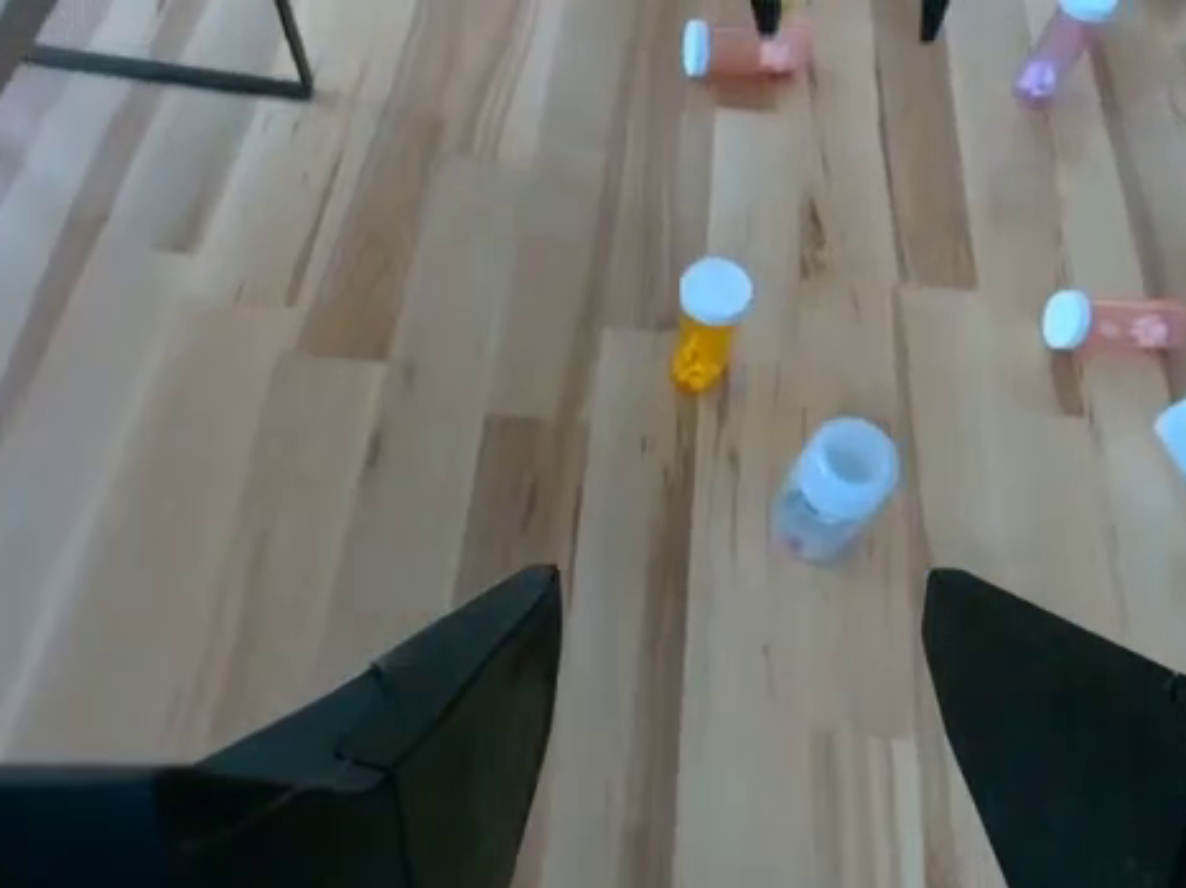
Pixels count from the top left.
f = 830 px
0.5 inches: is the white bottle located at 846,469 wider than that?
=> yep
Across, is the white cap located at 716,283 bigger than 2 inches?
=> nope
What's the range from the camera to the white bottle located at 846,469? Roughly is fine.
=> around 11 inches
